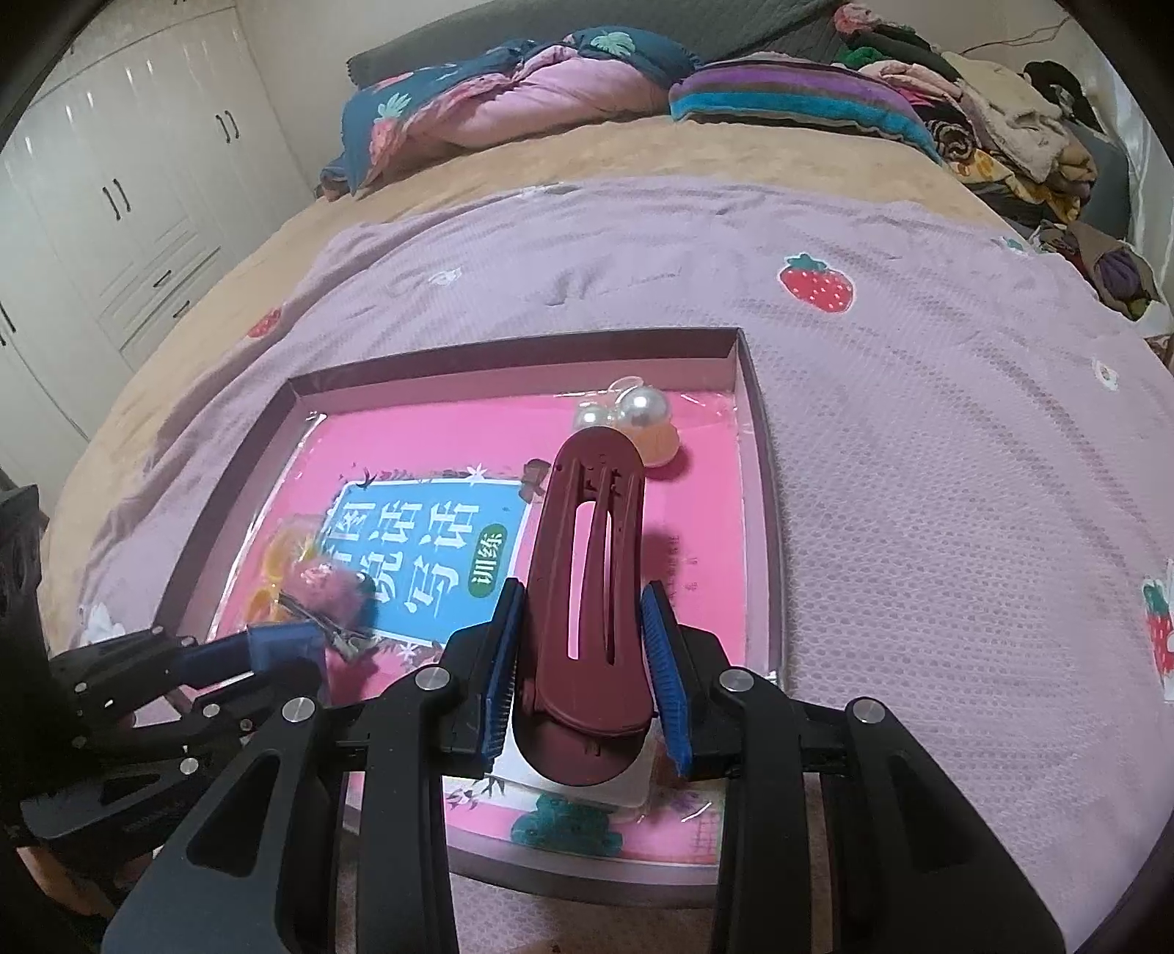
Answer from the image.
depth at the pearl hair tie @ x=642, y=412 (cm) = 18.4
